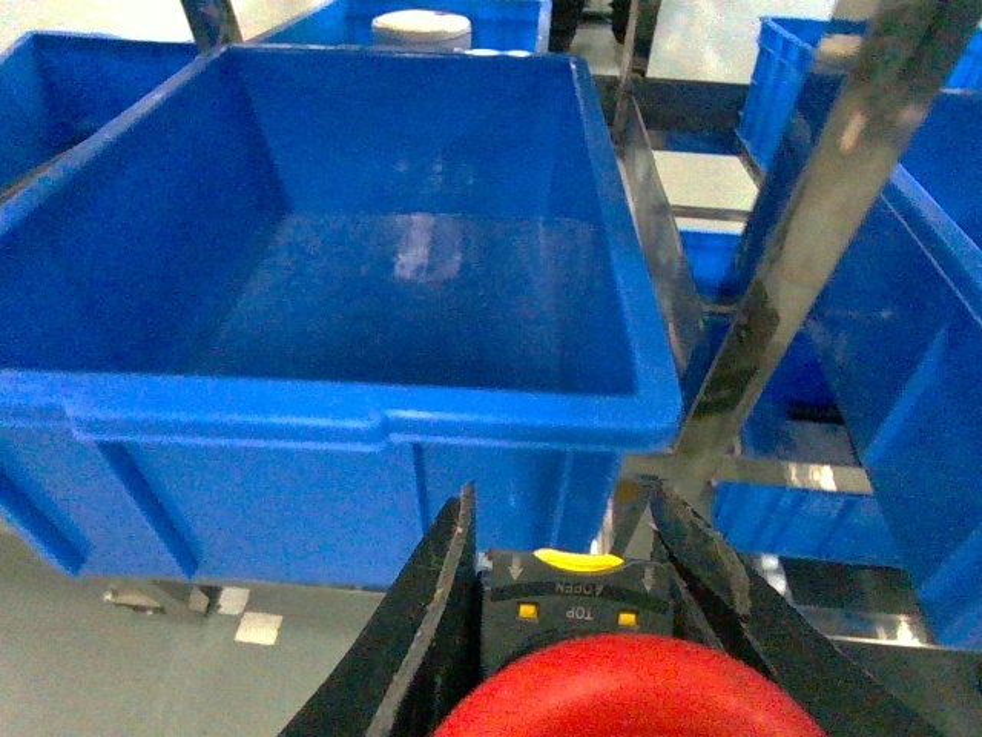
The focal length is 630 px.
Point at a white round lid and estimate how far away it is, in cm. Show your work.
Location: (422, 25)
Endpoints: (373, 30), (471, 30)
Apparent size = 471 - 373 = 98 px
Real size ≈ 14.1 cm
Distance = focal length · real size / apparent size = 630 · 14.1 / 98 = 90.6 cm
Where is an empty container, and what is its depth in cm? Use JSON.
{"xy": [355, 416], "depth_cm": 23.5}
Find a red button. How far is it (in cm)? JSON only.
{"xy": [637, 693], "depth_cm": 5.7}
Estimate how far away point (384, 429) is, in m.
0.238
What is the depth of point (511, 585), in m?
0.085
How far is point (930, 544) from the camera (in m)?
0.352
